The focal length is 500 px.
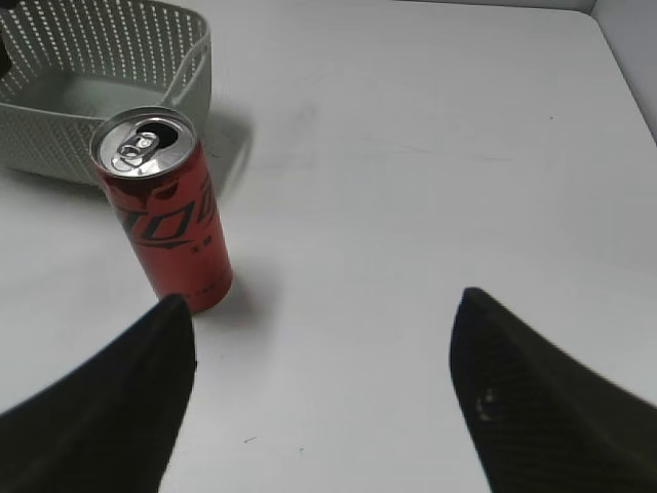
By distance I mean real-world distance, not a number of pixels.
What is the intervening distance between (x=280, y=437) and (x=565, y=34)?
53.8 centimetres

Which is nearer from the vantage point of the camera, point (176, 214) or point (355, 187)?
point (176, 214)

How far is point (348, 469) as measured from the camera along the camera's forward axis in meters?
0.29

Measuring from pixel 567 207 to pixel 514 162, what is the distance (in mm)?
62

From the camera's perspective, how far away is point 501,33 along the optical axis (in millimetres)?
584

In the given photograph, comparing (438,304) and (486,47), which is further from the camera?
(486,47)

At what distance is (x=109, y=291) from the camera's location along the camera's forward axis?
14.31 inches

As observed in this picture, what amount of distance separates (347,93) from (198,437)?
0.35 metres

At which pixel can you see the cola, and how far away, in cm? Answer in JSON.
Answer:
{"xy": [164, 205], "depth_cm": 26.3}

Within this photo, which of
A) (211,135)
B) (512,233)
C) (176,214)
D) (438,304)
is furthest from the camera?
(211,135)

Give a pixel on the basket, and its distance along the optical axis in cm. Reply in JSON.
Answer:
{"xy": [103, 71], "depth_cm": 49.3}

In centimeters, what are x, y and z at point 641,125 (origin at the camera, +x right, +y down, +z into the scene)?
(29.8, -9.8, 48.7)

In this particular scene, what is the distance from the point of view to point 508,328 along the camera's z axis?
3.90 inches

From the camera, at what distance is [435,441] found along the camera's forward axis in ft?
0.99

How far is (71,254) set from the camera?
1.255 ft

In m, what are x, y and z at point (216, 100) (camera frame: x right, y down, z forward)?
(-0.114, -0.127, 0.501)

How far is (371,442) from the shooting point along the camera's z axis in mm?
302

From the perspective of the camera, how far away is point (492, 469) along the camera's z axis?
0.10 m

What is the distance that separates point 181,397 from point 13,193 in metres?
0.39
